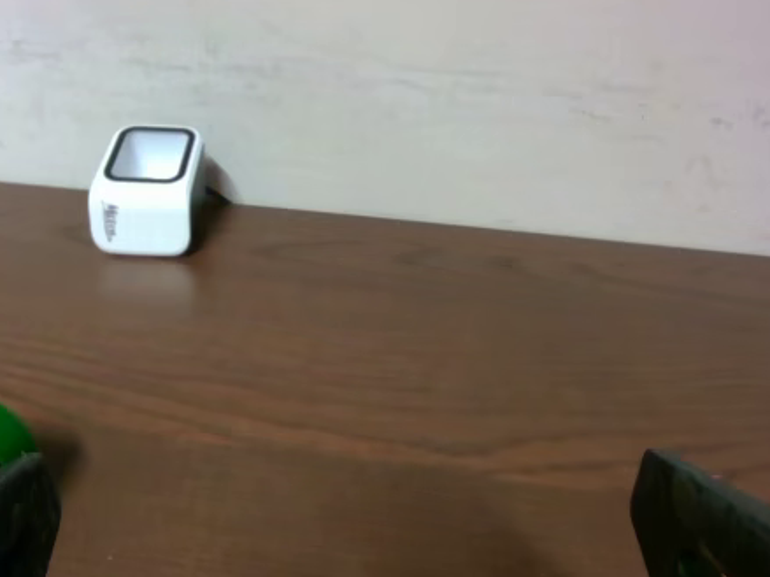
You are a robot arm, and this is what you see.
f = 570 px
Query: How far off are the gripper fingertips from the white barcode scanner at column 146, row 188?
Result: 439 mm
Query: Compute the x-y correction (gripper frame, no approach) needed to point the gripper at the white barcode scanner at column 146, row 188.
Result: left: 166 mm; down: 45 mm
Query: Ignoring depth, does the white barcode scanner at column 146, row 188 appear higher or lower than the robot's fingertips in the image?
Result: higher
